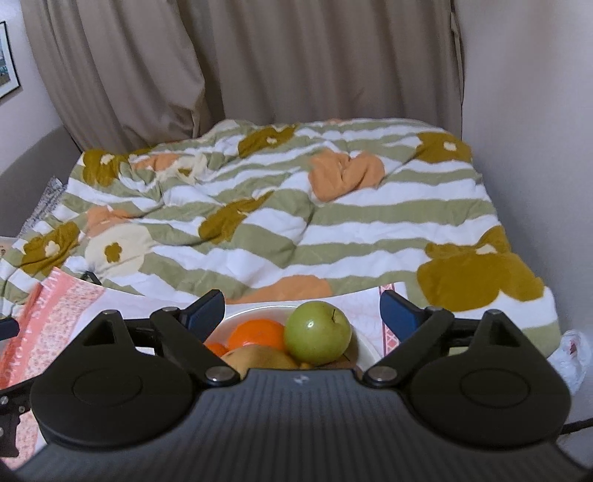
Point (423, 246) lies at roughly 50.9 centimeters from the camera.
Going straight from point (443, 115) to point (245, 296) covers 113.3 centimeters.
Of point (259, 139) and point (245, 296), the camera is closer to point (245, 296).
